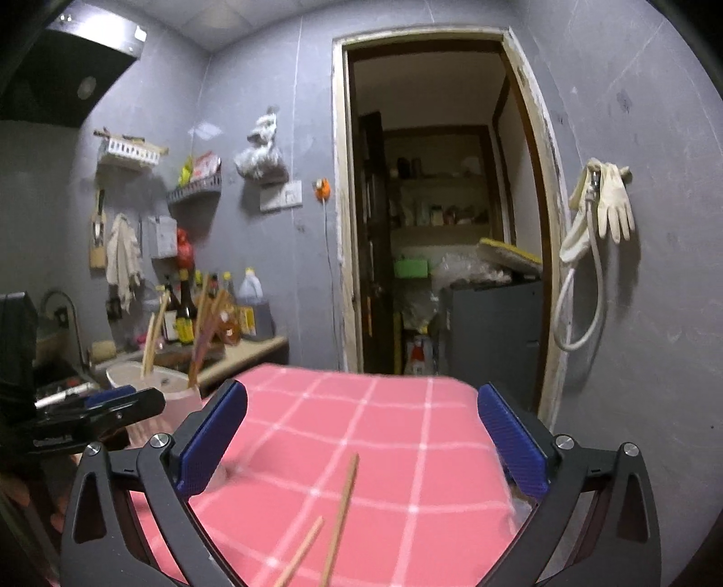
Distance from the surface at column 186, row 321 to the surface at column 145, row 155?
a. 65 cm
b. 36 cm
a.
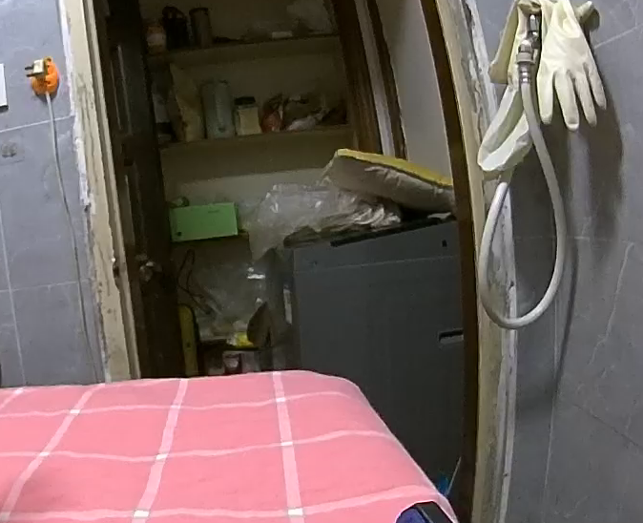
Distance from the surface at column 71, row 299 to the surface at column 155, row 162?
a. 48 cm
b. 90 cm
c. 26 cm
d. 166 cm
b.
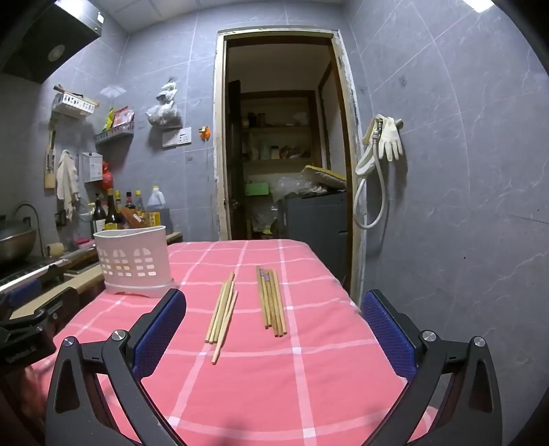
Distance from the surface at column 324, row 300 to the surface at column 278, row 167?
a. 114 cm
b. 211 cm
b.
